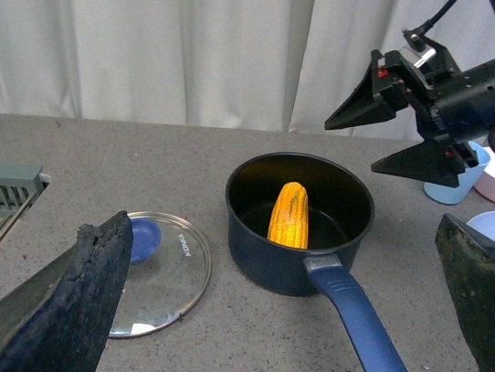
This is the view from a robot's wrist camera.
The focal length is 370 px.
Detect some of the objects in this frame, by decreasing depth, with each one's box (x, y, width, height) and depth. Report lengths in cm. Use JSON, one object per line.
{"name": "black pot", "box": [226, 153, 180, 219], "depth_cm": 47.9}
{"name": "yellow corn cob", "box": [268, 182, 41, 67], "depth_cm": 41.3}
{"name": "glass pot lid", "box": [110, 212, 102, 126], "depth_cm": 39.9}

